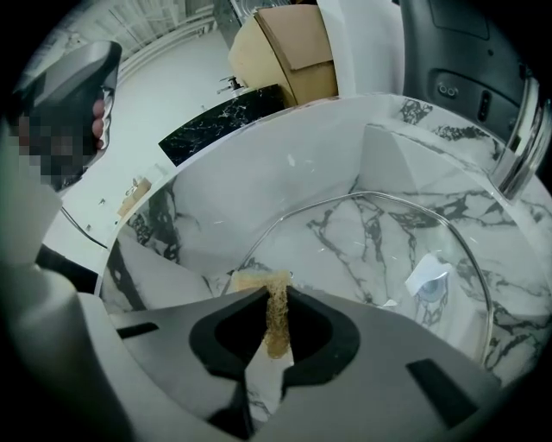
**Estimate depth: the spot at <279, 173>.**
13.4 centimeters

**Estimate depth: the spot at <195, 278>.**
16.1 centimeters

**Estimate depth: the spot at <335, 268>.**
16.6 centimeters

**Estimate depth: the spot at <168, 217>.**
10.2 centimeters

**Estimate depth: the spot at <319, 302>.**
7.5 centimeters

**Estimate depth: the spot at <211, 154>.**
9.1 centimeters

